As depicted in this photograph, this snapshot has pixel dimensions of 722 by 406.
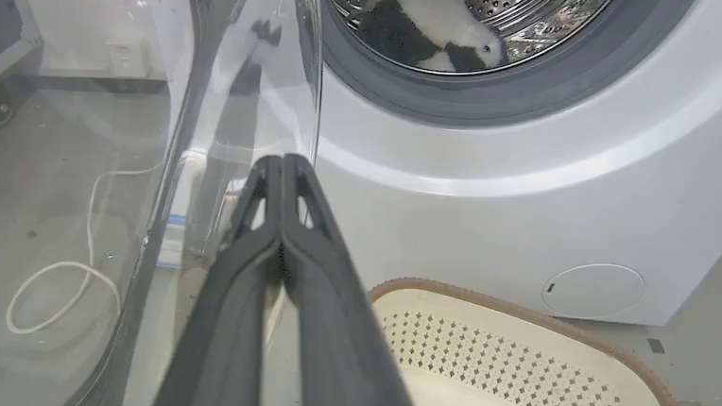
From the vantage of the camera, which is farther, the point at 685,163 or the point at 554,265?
the point at 554,265

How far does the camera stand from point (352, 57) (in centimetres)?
46.1

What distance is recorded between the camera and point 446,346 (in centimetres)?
58.6

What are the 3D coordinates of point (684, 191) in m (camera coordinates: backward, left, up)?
(-0.501, -0.315, 0.013)

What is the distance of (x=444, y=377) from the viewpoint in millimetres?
609

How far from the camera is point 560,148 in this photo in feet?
1.620

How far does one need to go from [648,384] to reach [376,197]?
300mm

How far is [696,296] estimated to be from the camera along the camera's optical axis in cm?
73.5

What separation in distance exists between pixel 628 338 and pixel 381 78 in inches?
19.45

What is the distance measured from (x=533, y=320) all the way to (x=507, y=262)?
0.090 metres

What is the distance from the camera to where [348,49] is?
453 mm

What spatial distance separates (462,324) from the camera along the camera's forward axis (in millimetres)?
558

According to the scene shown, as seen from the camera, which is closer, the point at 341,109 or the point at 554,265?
the point at 341,109

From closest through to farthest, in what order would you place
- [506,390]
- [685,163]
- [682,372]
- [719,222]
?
[685,163]
[719,222]
[506,390]
[682,372]

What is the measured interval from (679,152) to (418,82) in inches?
9.75

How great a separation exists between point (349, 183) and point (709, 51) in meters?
0.344

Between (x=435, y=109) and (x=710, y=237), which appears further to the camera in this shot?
(x=710, y=237)

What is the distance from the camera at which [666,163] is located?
0.477 m

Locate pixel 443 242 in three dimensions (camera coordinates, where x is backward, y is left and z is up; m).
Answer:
(-0.580, -0.094, -0.045)

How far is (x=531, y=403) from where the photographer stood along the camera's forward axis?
1.909ft

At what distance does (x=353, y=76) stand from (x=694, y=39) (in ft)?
0.949

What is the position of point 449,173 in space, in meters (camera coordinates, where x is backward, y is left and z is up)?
(-0.524, -0.093, 0.033)

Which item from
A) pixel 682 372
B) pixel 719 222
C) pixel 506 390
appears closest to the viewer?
pixel 719 222
